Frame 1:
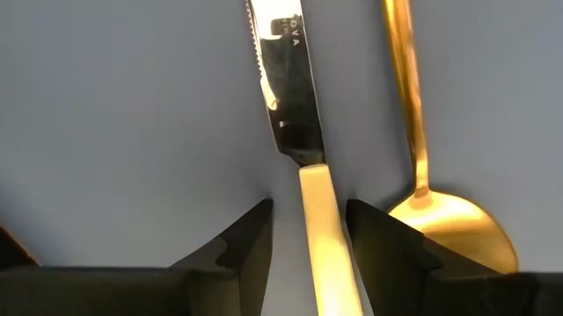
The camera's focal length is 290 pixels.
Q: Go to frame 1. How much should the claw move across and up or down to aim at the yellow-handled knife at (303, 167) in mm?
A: Left: 3mm, then up: 16mm.
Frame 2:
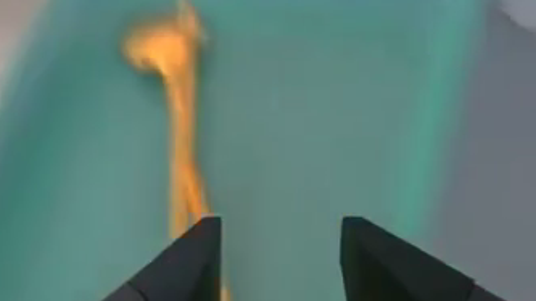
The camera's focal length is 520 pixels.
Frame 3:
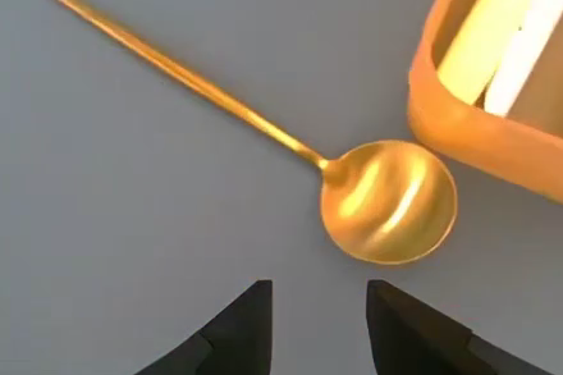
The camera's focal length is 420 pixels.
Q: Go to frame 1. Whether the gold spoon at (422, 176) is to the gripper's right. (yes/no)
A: Yes.
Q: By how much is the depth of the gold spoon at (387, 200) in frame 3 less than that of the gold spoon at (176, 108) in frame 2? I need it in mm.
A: 100mm.
